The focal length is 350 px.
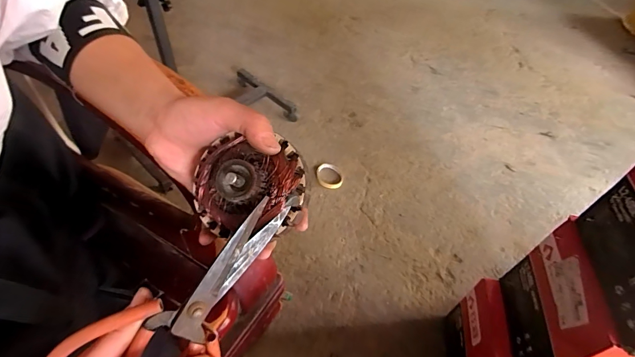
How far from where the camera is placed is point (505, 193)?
1048 mm

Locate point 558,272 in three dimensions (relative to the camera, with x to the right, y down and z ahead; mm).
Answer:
(341, 133, 497)

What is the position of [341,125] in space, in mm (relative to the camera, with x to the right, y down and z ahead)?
(82, -182, 1216)

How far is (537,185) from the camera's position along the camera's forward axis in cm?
107.3

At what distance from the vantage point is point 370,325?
77.0cm

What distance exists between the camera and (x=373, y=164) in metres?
1.09

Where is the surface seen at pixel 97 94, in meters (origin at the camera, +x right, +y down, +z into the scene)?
(-0.193, -0.074, 0.309)

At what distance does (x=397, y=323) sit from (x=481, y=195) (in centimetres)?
48.4

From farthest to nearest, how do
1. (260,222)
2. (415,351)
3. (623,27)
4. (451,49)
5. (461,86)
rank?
(623,27), (451,49), (461,86), (415,351), (260,222)

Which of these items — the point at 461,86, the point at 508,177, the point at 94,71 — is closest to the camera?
the point at 94,71

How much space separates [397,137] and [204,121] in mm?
985

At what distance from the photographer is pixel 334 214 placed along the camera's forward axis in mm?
957

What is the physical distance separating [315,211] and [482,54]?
114.4 cm

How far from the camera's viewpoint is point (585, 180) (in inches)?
43.19

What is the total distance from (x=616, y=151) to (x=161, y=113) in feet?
4.80

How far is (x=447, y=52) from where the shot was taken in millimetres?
1545

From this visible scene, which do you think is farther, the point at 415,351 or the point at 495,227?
the point at 495,227

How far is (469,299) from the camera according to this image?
675mm

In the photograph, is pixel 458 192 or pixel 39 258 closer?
pixel 39 258

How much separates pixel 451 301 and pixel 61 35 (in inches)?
33.36

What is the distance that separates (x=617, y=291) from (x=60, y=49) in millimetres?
627

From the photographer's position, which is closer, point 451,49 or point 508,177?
point 508,177

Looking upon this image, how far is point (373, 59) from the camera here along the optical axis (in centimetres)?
150.8
